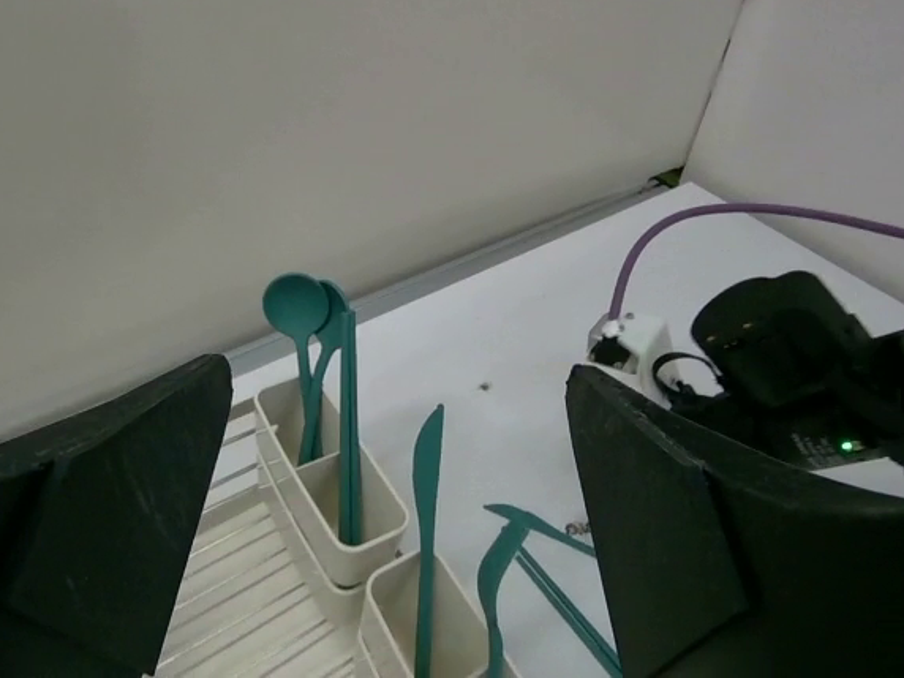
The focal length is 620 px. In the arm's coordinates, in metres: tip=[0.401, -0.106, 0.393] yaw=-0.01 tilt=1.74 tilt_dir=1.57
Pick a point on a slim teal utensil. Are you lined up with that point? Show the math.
Slim teal utensil: at (429, 440)
Spot straight below the gripper: below the image
Error right in the image: about 0.014 m
Error up in the image: about 0.090 m
Image right, in the arm's axes = (cos(yaw), sin(yaw)) = (cos(-0.01), sin(-0.01)) = (1.000, -0.010)
Image up, in the arm's axes = (-sin(yaw), cos(yaw)) = (0.010, 1.000)
Move = error right * image right + error up * image up = 0.014 * (1.000, -0.010) + 0.090 * (0.010, 1.000) = (0.015, 0.090) m
Goal = tip + move = (0.401, -0.106) + (0.015, 0.090) = (0.416, -0.016) m
Distance to move = sqrt(0.015^2 + 0.090^2) = 0.091 m
Lined up (within 0.02 m)? 0.091 >= 0.02, so no
